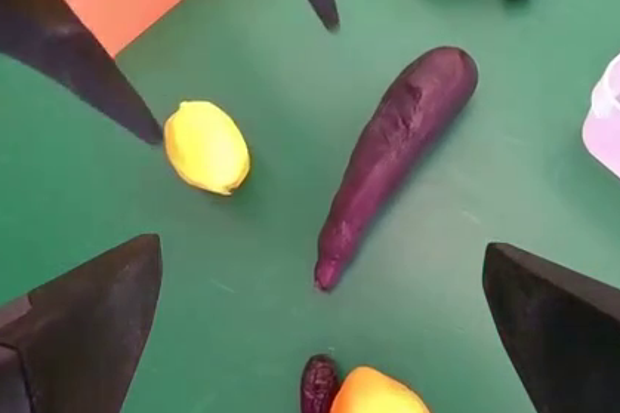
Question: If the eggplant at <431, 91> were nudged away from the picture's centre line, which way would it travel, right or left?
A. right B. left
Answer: A.

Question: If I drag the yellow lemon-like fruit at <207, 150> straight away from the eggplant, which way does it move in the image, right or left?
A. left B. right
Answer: A.

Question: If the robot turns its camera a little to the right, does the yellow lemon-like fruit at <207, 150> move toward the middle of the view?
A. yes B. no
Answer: B.

